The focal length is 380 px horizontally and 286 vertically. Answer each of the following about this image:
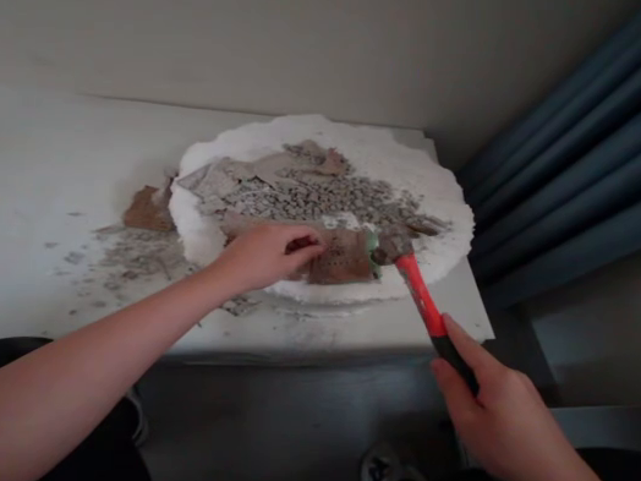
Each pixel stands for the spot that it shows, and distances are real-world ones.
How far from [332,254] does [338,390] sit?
21.11 inches

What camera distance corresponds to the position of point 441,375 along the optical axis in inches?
12.22

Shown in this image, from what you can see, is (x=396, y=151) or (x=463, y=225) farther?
(x=396, y=151)

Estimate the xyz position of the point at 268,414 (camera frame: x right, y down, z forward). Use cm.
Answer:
(-10.6, 46.4, 78.8)

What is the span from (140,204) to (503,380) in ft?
1.818

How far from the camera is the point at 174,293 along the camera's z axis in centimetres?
33.5

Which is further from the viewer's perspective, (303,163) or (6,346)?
(303,163)

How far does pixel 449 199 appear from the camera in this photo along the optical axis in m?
0.593

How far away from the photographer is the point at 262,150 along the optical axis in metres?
0.583

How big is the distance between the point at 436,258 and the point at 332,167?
230 mm

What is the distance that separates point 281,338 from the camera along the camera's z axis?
0.519 metres

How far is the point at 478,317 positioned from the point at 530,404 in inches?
12.87

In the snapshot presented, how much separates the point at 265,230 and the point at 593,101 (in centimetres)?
60.0

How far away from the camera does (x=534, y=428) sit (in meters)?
0.256

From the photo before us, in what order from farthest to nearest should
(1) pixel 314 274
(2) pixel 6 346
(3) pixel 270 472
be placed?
1. (3) pixel 270 472
2. (1) pixel 314 274
3. (2) pixel 6 346

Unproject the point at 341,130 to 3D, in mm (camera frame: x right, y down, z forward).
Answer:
(35, -255, 664)

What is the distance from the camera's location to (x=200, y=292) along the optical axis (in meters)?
0.342

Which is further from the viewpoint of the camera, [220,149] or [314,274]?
[220,149]

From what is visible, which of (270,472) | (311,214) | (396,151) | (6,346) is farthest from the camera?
(270,472)

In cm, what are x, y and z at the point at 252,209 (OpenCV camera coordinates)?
(-9.0, -5.4, 50.6)

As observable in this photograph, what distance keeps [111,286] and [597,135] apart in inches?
30.31

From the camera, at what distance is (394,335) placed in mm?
547

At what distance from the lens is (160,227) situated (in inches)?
22.94
